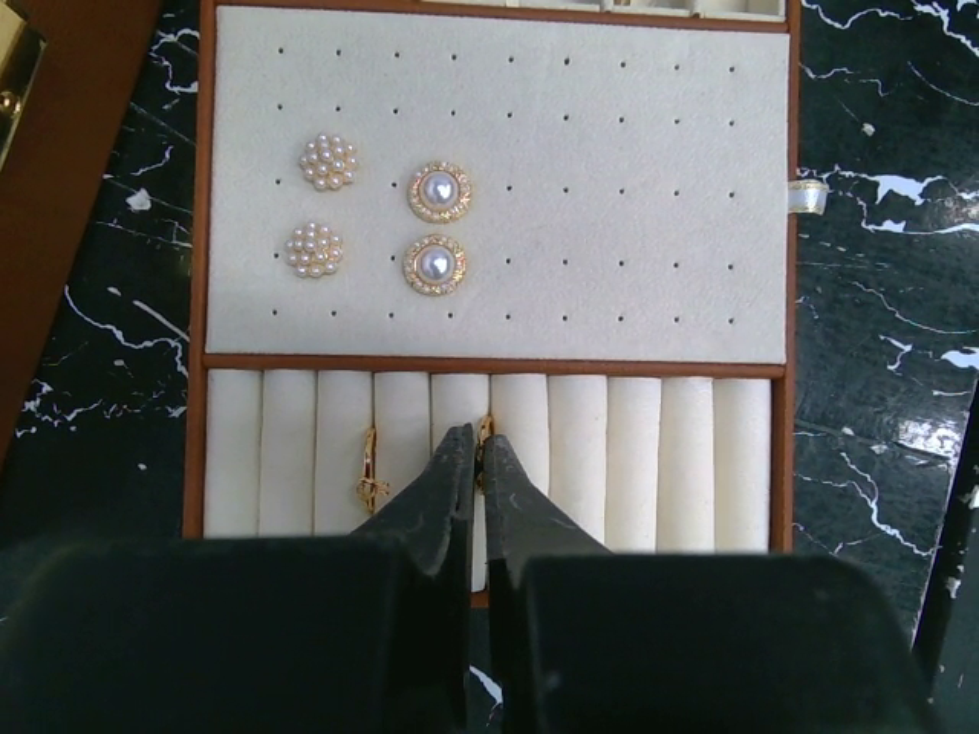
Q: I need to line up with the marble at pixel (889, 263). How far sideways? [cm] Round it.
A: 12 cm right
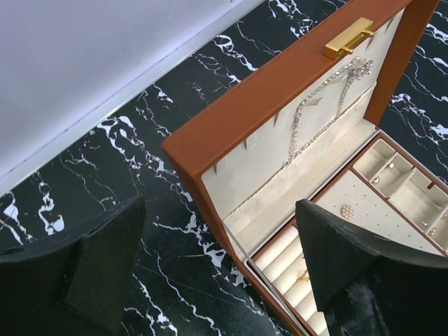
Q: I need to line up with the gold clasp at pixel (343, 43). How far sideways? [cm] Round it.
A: 6 cm right
